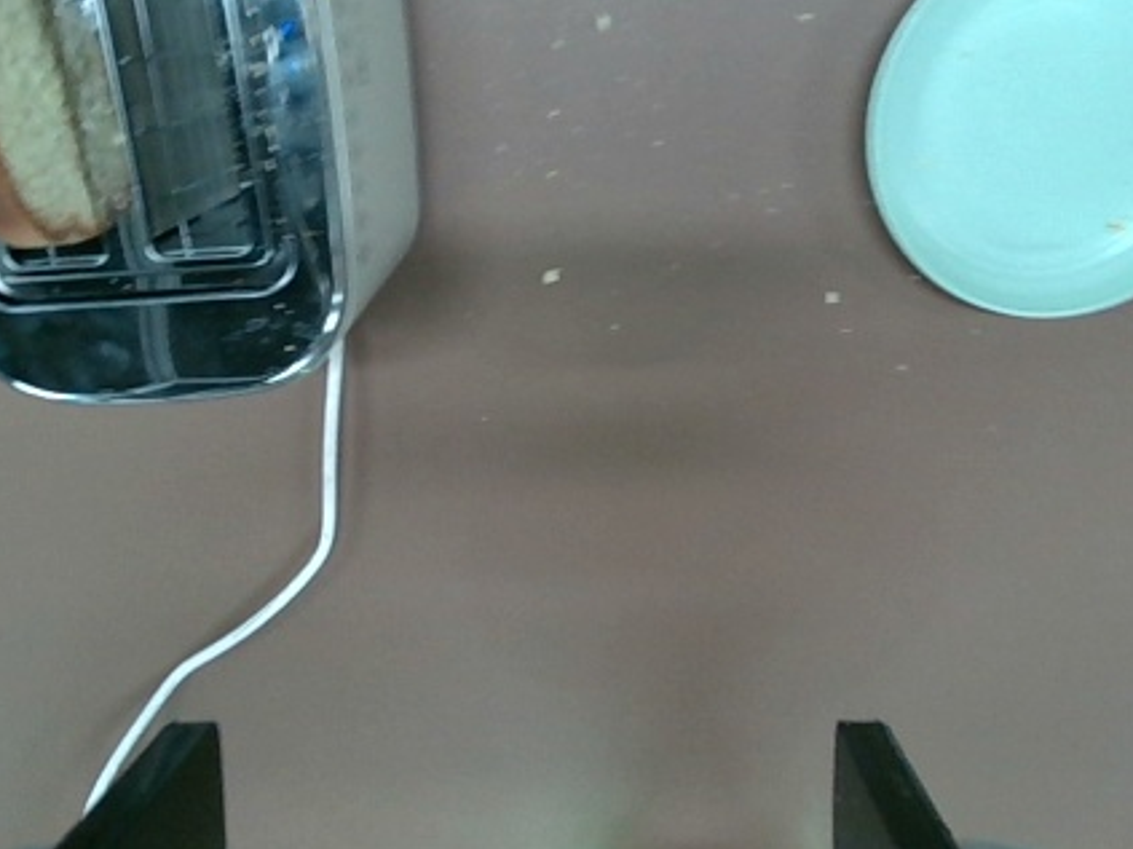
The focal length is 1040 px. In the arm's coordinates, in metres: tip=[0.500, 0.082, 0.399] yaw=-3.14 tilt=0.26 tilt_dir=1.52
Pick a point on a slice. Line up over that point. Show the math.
Slice: pixel (4, 60)
Spot straight below the gripper: (587, 208)
Error right in the picture ≈ -0.175 m
Error up in the picture ≈ 0.094 m
Picture right, in the arm's axes = (cos(yaw), sin(yaw)) = (cos(-3.14), sin(-3.14)) = (-1.000, -0.002)
Picture up, in the arm's axes = (-sin(yaw), cos(yaw)) = (0.002, -1.000)
Move = error right × picture right + error up × picture up = -0.175 × (-1.000, -0.002) + 0.094 × (0.002, -1.000) = (0.175, -0.094) m
New position = tip + move = (0.500, 0.082) + (0.175, -0.094) = (0.675, -0.012) m
Distance to move = √(0.175² + (-0.094)²) = 0.199 m
Lined up already (within 0.02 m)? 0.199 ≥ 0.02, so no
